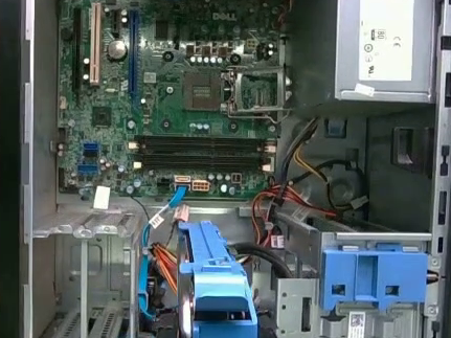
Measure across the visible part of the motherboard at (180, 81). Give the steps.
Actual size ≈ 24.6 cm
Opposite edges: (59, 79), (285, 83)
Size in pixels = √((285 − 59)² + (83 − 79)²) = 226 px
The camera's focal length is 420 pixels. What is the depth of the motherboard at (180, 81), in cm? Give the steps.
Distance = focal length × actual size ÷ size in pixels = 420 × 24.6 ÷ 226 = 45.7 cm
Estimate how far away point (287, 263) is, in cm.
39.2
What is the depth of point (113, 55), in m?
0.450
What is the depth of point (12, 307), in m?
0.308
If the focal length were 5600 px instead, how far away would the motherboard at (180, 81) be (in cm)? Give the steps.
Distance = focal length × actual size ÷ size in pixels = 5600 × 24.6 ÷ 226 = 609.6 cm
